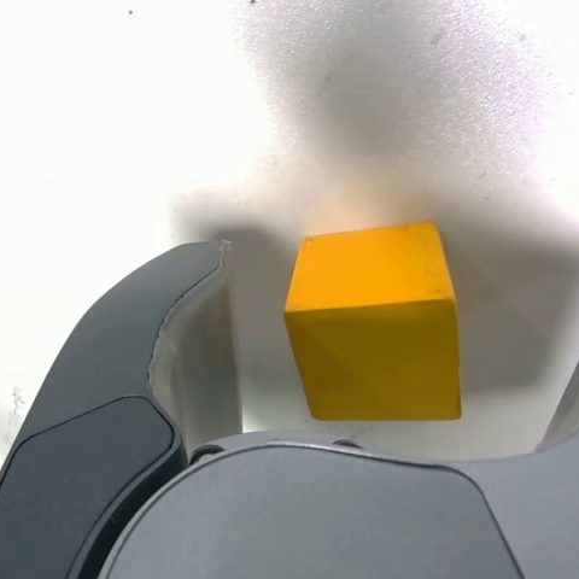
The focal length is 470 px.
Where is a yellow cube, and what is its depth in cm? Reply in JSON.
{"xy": [370, 300], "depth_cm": 11.3}
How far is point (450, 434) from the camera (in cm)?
18.1
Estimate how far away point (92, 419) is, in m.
0.073
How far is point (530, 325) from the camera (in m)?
0.147
